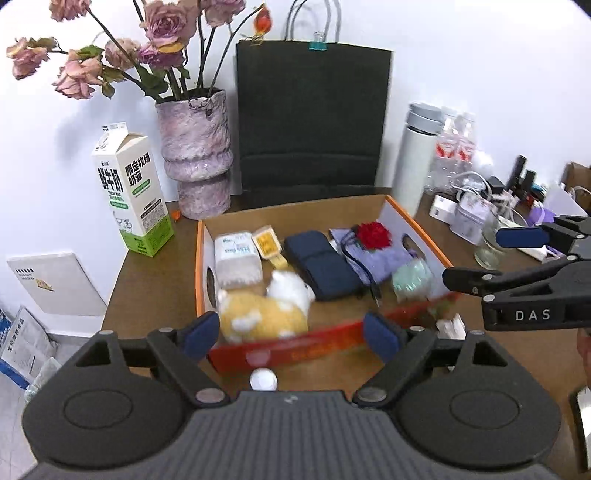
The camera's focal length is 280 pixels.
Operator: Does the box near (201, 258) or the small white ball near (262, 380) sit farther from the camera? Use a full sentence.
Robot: Looking at the box near (201, 258) and the small white ball near (262, 380), the one further back is the box.
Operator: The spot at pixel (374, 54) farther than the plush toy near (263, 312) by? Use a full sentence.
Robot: The depth of the spot at pixel (374, 54) exceeds that of the plush toy near (263, 312) by 2.5 in.
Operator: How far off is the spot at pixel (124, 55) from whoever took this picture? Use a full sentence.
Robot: The camera is separated from the spot at pixel (124, 55) by 10.9 in.
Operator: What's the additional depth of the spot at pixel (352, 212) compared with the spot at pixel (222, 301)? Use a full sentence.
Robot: How much farther the spot at pixel (352, 212) is than the spot at pixel (222, 301) from the camera: 7.0 in.
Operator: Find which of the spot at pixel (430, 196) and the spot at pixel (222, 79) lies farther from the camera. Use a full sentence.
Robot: Of the spot at pixel (430, 196) and the spot at pixel (222, 79), the camera is farther from the spot at pixel (430, 196).
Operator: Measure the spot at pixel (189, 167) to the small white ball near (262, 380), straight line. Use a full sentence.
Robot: Taking depth into account, the spot at pixel (189, 167) and the small white ball near (262, 380) are 13.7 in apart.
